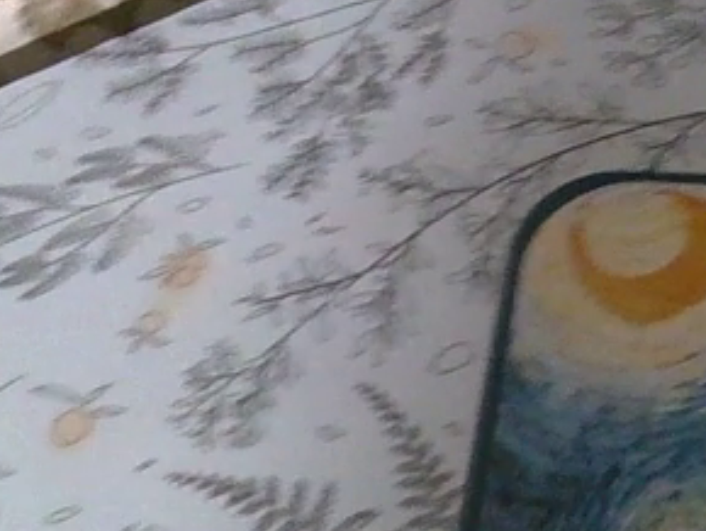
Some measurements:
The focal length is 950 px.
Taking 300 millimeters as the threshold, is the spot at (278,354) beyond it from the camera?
No.
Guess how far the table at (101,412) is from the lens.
Measured from the camera, the table at (101,412) is 20.8 centimeters away.
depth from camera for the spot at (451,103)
Looking through the camera, the spot at (451,103) is about 22.8 centimeters away.
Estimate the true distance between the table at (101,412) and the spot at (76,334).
Measured point to point, the table at (101,412) and the spot at (76,334) are 2.1 centimeters apart.
